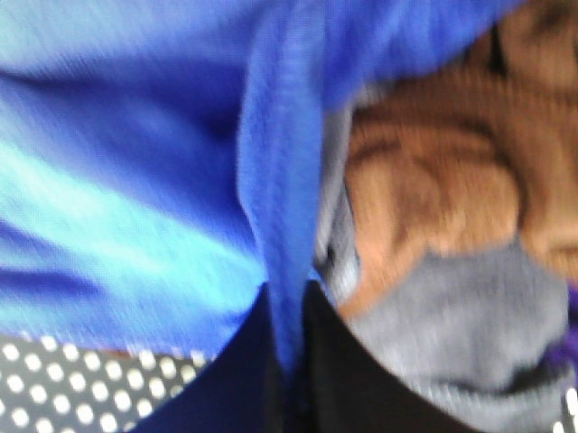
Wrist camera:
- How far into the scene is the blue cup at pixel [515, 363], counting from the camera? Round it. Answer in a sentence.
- I can't see the blue cup here.
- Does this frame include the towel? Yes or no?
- yes
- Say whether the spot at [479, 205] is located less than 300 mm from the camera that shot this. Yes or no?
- yes
